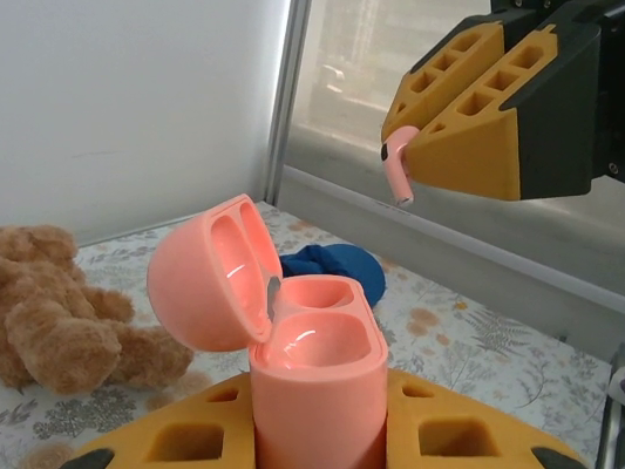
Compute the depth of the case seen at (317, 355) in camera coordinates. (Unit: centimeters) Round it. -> 7 cm
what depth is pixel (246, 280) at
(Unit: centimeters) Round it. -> 8 cm
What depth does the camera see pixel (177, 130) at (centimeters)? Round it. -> 83 cm
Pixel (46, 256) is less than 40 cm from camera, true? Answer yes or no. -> no
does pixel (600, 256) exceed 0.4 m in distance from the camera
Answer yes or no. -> yes
